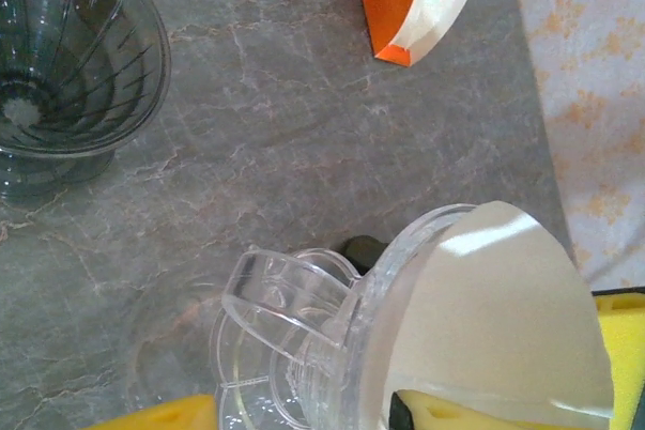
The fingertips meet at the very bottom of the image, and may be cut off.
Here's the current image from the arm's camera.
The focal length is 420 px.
Left/right offset of the white coffee filter at (496,322) with respect to the end effector? Answer in a sentence.
Answer: Lining my fingers up with the white coffee filter at (496,322) takes a sideways move of 78 millimeters to the right.
Teleop check — nudging the hand 44 millimeters forward, would it still be short of the white coffee filter at (496,322)? True or false?
Answer: true
